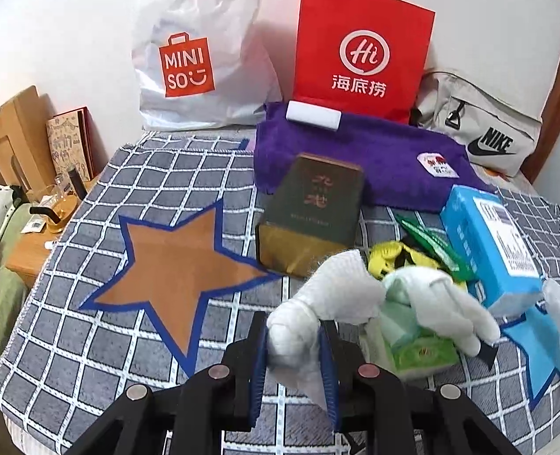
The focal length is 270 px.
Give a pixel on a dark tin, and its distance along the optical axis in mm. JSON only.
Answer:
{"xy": [318, 210], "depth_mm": 221}

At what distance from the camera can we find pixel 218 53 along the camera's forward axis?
0.320 m

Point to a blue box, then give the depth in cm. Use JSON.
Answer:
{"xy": [489, 245], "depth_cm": 21.9}

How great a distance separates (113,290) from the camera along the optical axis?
0.727ft

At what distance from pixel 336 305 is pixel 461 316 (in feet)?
0.401

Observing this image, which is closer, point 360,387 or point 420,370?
point 360,387

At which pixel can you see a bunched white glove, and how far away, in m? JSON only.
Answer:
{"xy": [318, 311], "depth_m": 0.117}

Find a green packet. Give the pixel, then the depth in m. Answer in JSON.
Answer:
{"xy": [433, 237], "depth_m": 0.264}

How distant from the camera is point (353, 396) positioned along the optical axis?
2.55 inches

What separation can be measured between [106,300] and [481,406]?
368mm

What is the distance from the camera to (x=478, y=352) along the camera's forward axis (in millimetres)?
176

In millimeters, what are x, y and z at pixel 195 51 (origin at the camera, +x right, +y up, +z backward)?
(-121, 253, -314)

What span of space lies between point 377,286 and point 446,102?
49.8 centimetres

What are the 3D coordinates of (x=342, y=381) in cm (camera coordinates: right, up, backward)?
(1.8, -4.4, -6.7)

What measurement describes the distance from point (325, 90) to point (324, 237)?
34.8 centimetres

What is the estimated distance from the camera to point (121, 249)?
0.256m

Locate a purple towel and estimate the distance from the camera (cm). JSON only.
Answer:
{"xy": [361, 153], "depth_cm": 41.0}

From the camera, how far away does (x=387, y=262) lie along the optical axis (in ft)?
0.745

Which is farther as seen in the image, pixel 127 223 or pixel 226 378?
pixel 127 223

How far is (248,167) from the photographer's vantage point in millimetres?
363

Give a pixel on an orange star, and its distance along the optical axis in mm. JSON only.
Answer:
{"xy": [173, 271], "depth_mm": 243}

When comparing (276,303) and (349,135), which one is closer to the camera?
(276,303)

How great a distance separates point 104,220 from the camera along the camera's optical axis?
0.277 meters
